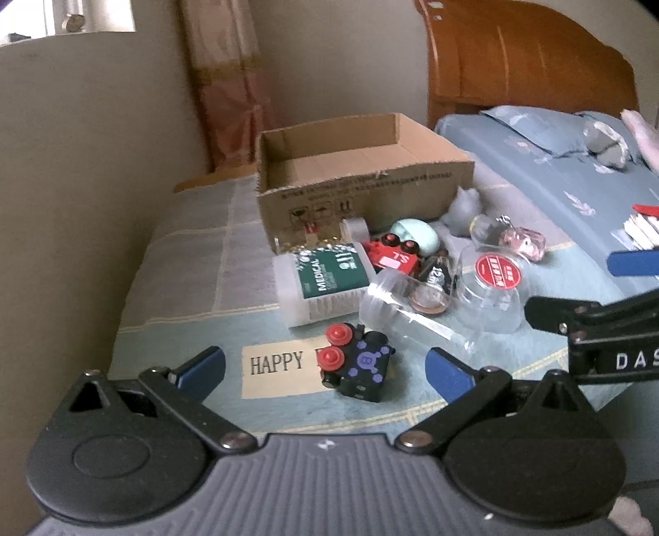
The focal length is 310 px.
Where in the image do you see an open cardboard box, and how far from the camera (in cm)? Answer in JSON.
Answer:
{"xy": [363, 181], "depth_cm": 30.0}

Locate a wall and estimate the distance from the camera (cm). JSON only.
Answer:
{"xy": [82, 185], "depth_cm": 30.6}

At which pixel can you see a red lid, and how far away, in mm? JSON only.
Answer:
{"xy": [492, 280], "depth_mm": 229}

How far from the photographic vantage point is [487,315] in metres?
0.230

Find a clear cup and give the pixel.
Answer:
(396,305)

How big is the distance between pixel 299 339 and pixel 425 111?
4.507 ft

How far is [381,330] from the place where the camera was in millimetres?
233

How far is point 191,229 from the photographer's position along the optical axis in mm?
396

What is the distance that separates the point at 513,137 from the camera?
880 mm

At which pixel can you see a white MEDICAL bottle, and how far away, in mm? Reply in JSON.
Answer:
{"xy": [325, 284], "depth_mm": 243}

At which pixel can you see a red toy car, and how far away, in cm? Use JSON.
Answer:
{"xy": [393, 256], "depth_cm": 27.9}

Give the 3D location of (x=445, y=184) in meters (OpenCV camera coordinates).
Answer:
(0.134, -0.103, 0.319)

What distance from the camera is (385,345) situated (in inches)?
8.46

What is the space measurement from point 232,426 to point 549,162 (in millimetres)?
1067

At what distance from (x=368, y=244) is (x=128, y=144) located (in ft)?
1.522

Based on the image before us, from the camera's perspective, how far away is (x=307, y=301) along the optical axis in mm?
239

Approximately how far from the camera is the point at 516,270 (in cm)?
23.4

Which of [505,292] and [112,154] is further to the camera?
[112,154]

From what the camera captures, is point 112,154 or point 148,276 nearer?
point 148,276

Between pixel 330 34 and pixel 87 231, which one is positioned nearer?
pixel 87 231

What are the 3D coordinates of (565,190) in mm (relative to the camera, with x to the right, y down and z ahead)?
(635, -227, 611)

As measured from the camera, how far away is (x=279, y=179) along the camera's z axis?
0.446 m

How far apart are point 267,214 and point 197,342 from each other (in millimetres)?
142
